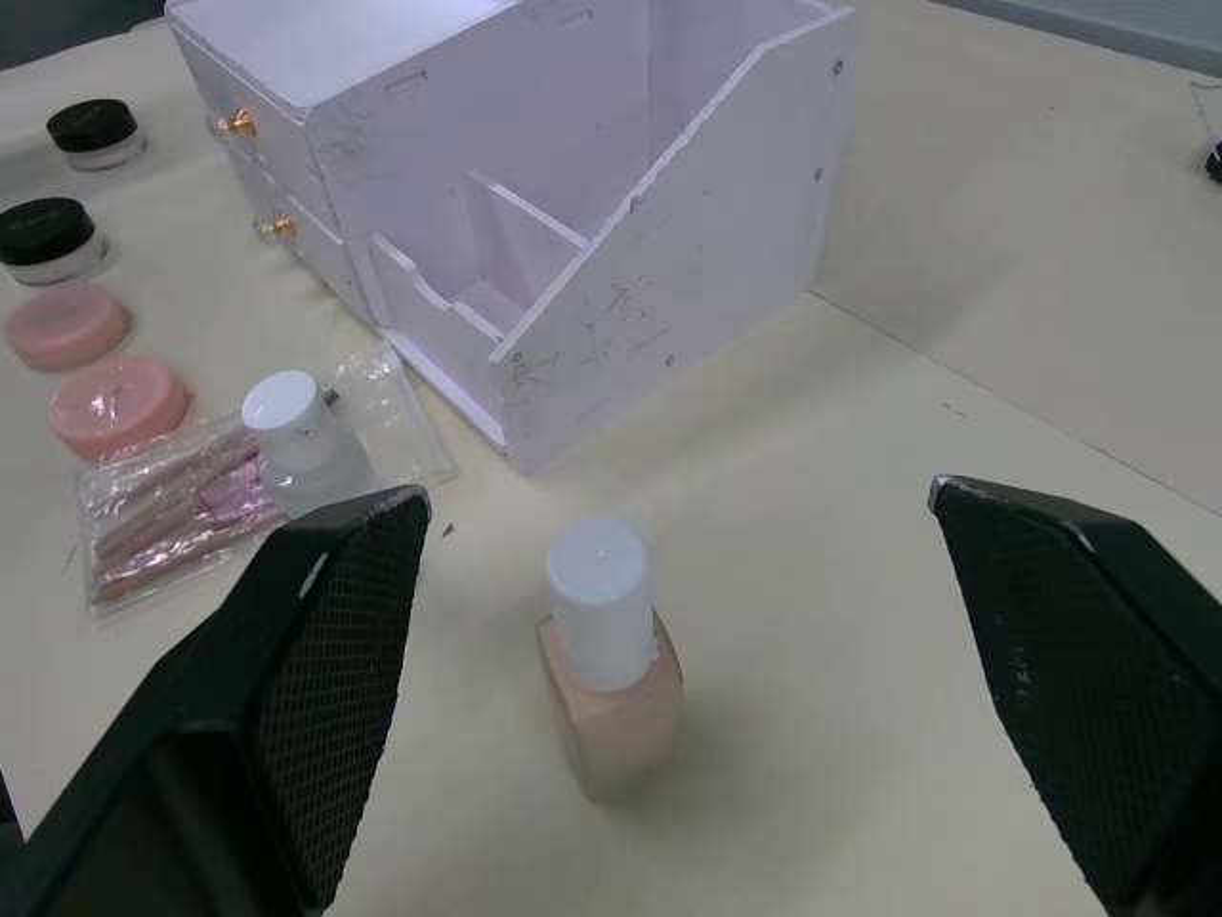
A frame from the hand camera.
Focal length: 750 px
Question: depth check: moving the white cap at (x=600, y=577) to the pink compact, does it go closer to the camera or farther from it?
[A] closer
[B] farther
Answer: B

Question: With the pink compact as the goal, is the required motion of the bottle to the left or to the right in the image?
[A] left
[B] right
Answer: A

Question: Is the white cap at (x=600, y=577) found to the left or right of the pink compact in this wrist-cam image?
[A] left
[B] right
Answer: B

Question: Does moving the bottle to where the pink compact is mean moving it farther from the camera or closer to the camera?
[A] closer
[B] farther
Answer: B

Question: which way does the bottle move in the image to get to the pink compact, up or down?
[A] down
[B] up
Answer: B

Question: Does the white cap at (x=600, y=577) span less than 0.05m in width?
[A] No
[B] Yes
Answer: B

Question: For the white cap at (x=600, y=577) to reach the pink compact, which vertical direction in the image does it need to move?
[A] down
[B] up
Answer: B

